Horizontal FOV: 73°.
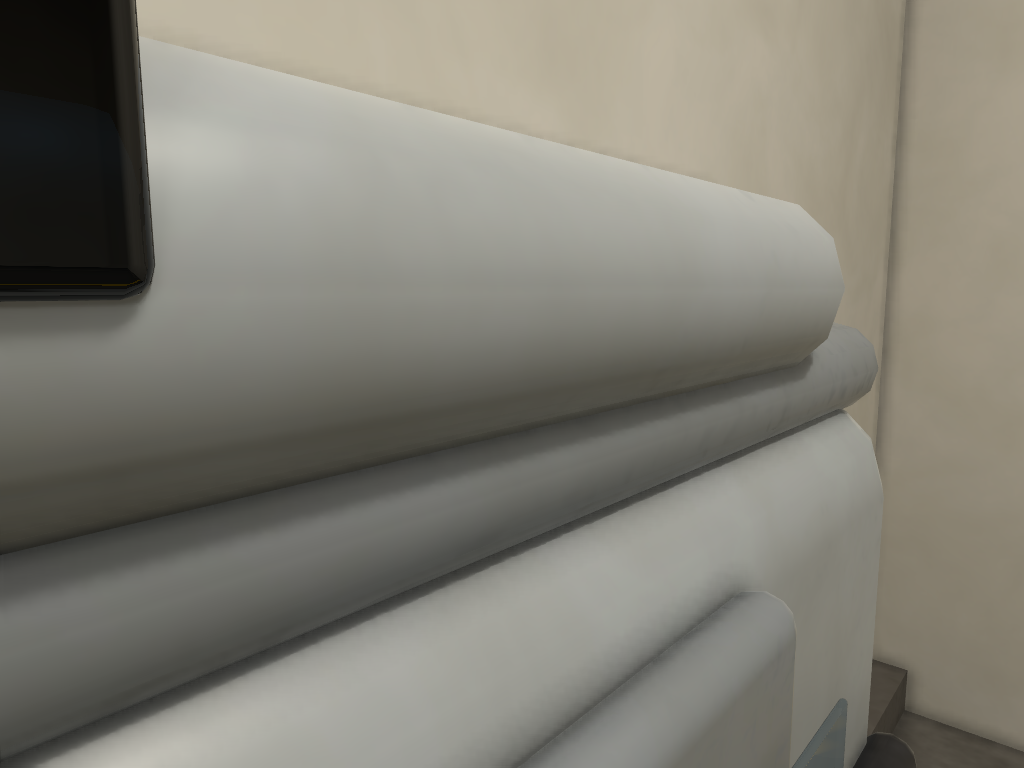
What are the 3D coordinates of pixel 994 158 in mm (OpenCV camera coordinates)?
(1183, -553, 1689)

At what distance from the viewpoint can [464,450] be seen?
0.496m

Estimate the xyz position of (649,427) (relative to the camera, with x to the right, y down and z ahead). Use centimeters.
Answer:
(13.6, 4.3, 68.1)

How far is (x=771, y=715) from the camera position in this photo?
2.250 feet

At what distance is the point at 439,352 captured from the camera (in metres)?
0.402

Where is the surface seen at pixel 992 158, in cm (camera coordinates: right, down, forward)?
(118.0, -55.4, 169.2)

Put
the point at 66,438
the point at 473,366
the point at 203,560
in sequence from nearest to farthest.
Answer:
the point at 66,438
the point at 203,560
the point at 473,366

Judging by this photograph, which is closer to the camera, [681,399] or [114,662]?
[114,662]

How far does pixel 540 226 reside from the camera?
0.463 meters

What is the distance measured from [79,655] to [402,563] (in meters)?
0.192

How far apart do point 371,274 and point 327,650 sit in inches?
9.65

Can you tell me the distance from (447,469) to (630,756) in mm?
249

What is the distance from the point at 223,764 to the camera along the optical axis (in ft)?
1.200

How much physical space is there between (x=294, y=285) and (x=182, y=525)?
137 millimetres

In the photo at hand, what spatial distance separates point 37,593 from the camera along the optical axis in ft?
0.981

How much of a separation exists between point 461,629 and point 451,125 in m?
0.354

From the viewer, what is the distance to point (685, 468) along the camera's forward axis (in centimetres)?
78.4

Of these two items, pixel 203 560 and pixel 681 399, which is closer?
pixel 203 560

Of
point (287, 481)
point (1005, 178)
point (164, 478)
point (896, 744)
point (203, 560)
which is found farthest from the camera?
point (1005, 178)

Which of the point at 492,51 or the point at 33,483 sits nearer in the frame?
the point at 33,483

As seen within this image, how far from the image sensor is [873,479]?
1190 mm

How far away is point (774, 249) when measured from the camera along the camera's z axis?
0.773 meters

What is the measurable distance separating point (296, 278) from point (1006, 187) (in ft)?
6.345
